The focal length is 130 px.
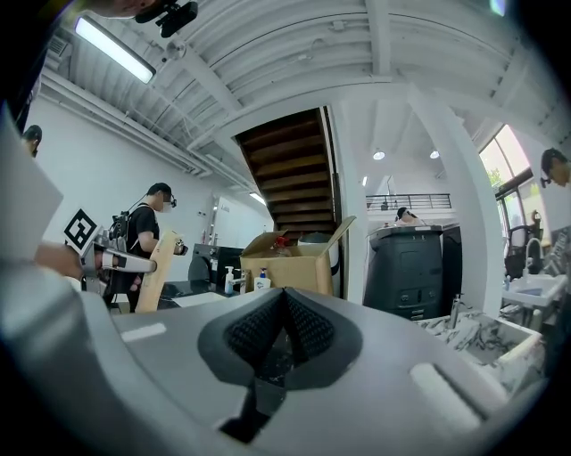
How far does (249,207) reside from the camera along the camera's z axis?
3910 millimetres

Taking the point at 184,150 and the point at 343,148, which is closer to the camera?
the point at 343,148

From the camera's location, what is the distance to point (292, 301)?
9.6 centimetres

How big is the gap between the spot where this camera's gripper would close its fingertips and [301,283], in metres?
0.616

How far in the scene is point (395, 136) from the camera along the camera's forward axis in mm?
2817

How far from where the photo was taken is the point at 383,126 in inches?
103.18

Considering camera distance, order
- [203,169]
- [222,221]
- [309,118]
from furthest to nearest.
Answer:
[222,221], [203,169], [309,118]

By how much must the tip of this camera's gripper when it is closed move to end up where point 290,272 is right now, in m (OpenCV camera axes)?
(0.027, 0.205, 0.580)

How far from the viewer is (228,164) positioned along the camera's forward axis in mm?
2390

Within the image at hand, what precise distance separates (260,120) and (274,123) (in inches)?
12.35

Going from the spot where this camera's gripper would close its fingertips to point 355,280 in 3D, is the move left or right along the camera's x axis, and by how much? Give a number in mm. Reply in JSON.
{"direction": "right", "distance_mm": 442}

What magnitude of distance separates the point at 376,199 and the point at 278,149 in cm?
549.1

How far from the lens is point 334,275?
1478 millimetres

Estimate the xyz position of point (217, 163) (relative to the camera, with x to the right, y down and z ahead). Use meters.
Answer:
(-1.236, -1.083, 2.136)

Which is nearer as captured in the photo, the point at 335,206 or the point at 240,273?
the point at 240,273

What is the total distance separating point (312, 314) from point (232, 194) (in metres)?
3.673

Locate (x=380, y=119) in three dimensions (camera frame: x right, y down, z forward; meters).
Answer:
(2.356, -2.625, 2.470)

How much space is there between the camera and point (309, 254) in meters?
1.202

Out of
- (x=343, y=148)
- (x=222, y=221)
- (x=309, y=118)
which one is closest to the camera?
(x=343, y=148)

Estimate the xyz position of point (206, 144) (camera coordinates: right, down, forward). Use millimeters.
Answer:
(-1382, -1372, 1933)

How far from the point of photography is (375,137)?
3066 millimetres

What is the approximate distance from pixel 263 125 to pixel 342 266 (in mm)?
2232

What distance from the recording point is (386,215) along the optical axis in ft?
15.950

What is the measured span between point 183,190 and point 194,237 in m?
0.961

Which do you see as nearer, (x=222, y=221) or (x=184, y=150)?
(x=184, y=150)

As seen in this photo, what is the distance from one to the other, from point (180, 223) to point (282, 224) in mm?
2061

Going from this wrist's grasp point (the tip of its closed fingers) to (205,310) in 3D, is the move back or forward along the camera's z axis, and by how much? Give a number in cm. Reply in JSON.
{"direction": "back", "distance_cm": 4.0}
